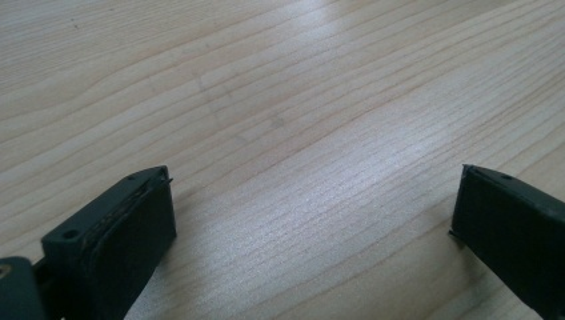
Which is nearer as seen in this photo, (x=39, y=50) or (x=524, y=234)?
(x=524, y=234)

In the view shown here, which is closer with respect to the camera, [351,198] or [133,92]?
[351,198]

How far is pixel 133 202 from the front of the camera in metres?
0.067

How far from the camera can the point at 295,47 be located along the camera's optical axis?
0.134 metres

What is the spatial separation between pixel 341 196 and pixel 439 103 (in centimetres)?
6.0

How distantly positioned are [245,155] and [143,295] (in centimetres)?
5.7

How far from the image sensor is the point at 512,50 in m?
0.132

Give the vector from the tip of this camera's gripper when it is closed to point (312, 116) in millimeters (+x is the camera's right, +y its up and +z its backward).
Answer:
(2, 25, -3)

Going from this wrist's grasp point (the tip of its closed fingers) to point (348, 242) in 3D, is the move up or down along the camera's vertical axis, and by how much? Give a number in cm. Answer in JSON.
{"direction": "down", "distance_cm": 1.9}

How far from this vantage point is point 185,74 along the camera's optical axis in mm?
127

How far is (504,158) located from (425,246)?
49 millimetres

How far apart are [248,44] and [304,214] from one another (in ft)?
0.275

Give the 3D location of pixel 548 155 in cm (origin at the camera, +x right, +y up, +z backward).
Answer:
(10.0, 0.2, -10.8)

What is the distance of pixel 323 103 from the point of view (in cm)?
12.0

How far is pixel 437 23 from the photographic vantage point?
141 mm

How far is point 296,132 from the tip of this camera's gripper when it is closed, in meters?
0.019

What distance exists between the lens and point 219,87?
0.124 m

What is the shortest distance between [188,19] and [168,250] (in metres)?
0.111

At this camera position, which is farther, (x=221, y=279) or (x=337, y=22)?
(x=337, y=22)

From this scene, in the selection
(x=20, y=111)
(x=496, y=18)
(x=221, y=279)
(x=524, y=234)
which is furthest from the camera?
(x=496, y=18)

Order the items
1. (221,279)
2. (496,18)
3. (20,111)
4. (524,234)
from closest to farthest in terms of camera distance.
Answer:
(524,234) < (221,279) < (20,111) < (496,18)

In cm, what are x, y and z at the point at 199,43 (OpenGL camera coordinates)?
(-3.9, 5.5, -13.5)

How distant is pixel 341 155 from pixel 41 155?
115mm

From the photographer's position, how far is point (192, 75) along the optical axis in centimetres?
12.7

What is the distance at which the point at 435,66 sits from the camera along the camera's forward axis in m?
0.128

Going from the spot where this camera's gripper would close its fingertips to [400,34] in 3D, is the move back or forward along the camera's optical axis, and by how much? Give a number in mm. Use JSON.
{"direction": "forward", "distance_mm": 24}

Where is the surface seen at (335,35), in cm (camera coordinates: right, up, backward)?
(2.5, 5.9, -13.7)
